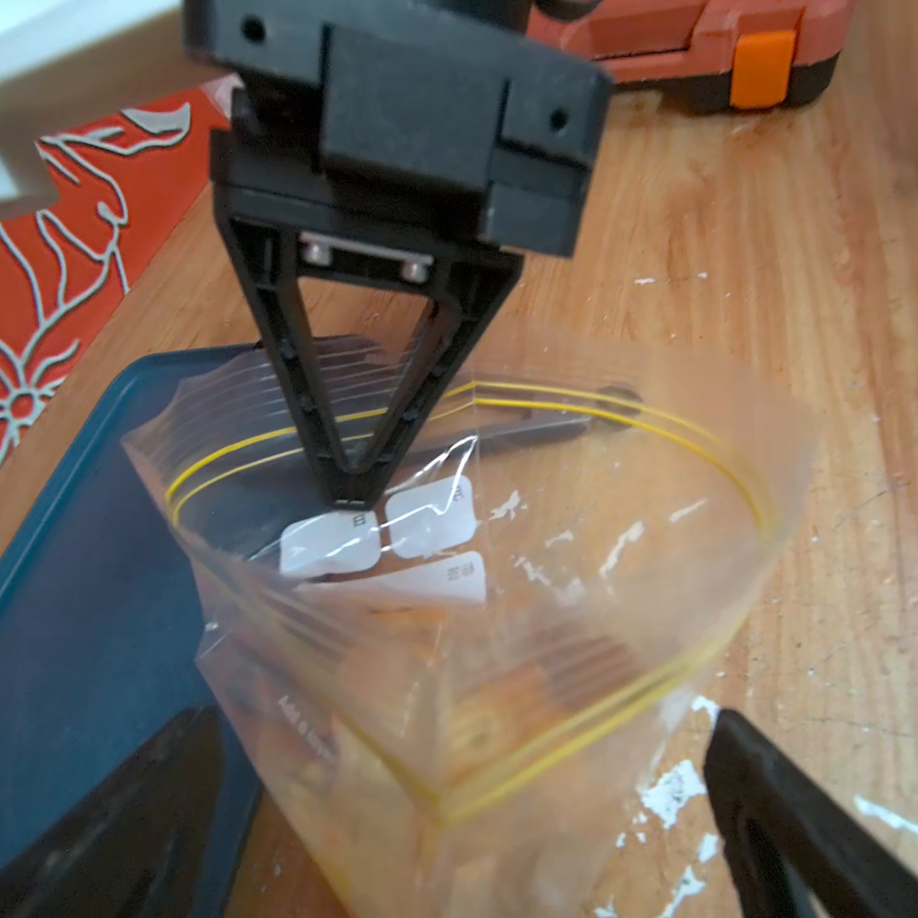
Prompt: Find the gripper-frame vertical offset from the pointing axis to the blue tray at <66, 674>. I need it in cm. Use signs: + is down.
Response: 16.3

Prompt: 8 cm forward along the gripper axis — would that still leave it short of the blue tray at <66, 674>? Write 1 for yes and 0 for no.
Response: 1

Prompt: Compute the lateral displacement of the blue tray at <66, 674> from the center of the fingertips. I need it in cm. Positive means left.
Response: 23.6

